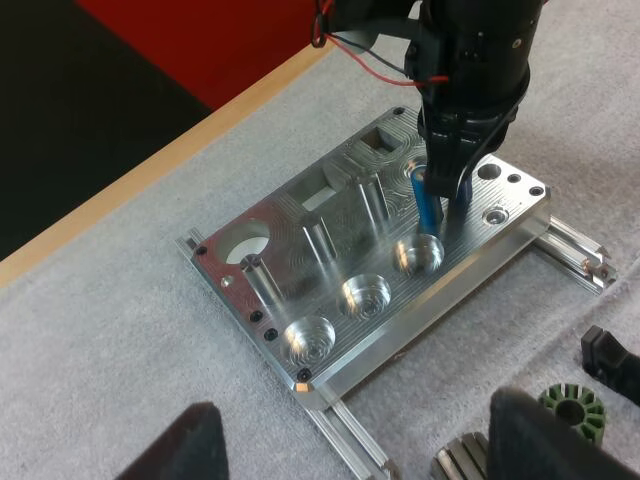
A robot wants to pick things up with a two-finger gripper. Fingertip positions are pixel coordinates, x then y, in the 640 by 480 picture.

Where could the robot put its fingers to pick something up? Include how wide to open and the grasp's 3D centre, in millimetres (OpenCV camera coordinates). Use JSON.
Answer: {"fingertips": [[298, 256], [345, 236]], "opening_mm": 38, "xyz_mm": [-8, -3, 456]}

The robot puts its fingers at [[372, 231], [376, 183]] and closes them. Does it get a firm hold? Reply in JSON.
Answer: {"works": true}

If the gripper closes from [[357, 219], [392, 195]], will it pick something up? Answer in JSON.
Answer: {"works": true}

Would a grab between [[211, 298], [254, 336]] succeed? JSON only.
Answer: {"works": false, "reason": "misses"}

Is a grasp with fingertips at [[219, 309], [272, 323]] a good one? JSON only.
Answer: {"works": false, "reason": "misses"}

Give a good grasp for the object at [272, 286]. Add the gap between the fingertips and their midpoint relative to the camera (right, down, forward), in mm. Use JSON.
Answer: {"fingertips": [[242, 300], [287, 274]], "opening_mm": 38, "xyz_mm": [-49, 27, 443]}

